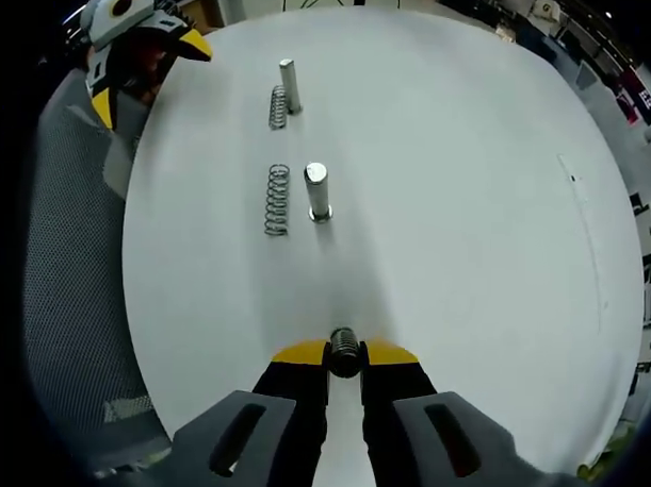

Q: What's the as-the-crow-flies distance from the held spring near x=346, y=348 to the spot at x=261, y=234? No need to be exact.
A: 0.10m.
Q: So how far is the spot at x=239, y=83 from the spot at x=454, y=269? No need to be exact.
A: 0.30m.
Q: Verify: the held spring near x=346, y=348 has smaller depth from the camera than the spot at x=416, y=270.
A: Yes.
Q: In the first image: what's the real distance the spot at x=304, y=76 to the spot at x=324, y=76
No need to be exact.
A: 0.02m.
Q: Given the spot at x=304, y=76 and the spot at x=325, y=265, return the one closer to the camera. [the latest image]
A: The spot at x=325, y=265.
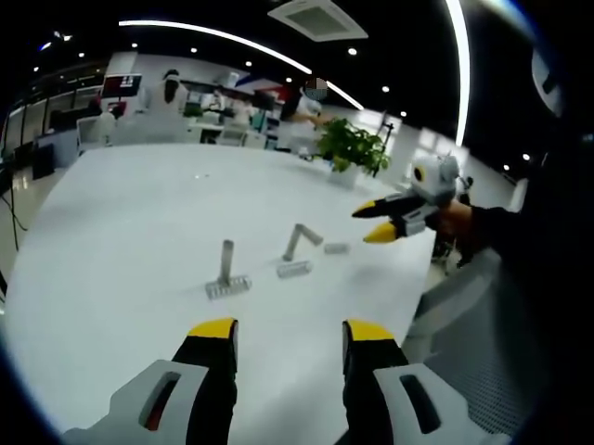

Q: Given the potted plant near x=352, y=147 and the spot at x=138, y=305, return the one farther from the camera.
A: The potted plant near x=352, y=147.
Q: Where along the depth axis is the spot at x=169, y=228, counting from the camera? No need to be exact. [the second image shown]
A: 0.27m.
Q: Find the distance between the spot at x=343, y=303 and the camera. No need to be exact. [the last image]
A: 0.25m.
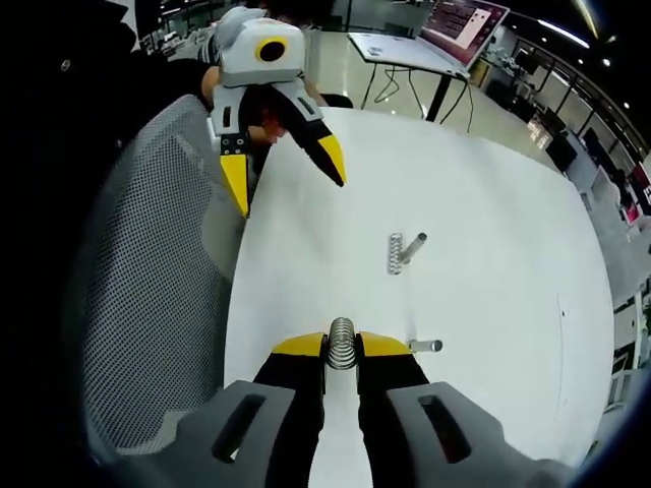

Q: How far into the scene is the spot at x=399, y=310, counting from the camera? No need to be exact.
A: 0.23m.
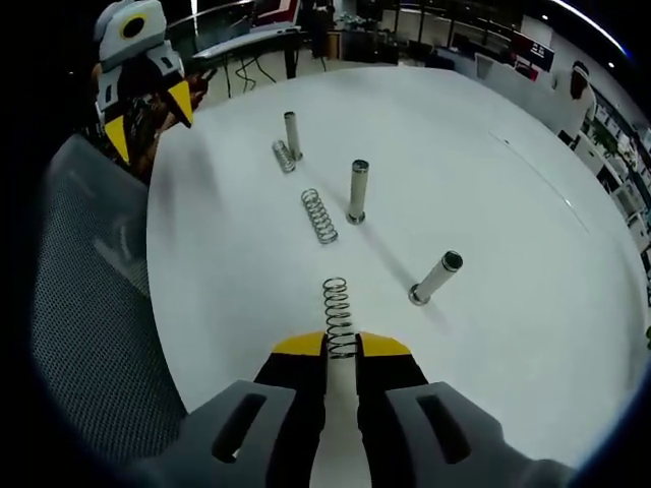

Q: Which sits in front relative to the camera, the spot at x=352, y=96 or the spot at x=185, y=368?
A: The spot at x=185, y=368.
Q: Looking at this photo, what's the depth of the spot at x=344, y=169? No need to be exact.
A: 0.22m.
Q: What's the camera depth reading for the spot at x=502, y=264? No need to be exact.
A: 0.16m.
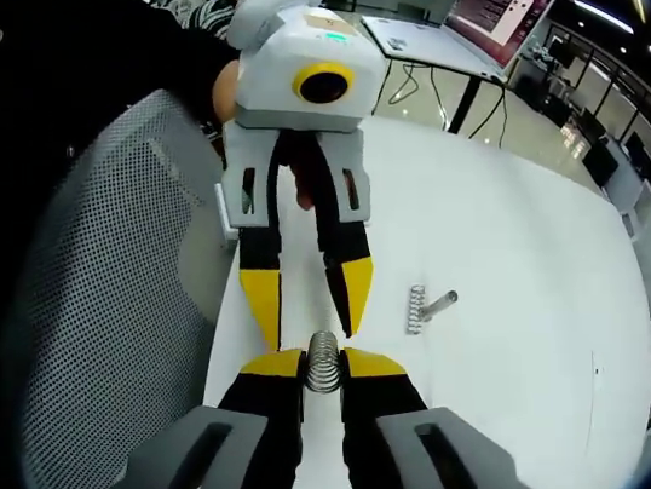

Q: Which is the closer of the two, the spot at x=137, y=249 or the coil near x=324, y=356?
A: The coil near x=324, y=356.
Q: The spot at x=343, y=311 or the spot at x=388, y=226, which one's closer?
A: The spot at x=343, y=311.
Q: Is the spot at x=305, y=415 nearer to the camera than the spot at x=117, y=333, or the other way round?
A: The spot at x=117, y=333.
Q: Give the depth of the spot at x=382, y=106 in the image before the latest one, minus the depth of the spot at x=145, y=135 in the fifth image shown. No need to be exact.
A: 0.17m.
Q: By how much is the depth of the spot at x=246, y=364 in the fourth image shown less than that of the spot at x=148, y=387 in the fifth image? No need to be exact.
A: 0.04m.
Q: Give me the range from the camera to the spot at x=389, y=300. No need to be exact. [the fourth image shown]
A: 0.15m.
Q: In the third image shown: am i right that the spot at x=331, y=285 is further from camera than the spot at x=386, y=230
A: No.
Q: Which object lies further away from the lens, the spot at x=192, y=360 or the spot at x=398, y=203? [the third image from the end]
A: The spot at x=398, y=203.
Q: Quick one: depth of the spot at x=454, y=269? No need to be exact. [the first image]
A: 0.15m.
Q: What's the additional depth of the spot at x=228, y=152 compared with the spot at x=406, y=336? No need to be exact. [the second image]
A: 0.73m.
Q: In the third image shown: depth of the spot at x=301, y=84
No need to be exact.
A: 0.18m.
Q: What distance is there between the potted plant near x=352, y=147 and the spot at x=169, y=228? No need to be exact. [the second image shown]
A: 0.82m.
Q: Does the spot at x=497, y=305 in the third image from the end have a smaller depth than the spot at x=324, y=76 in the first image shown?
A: No.
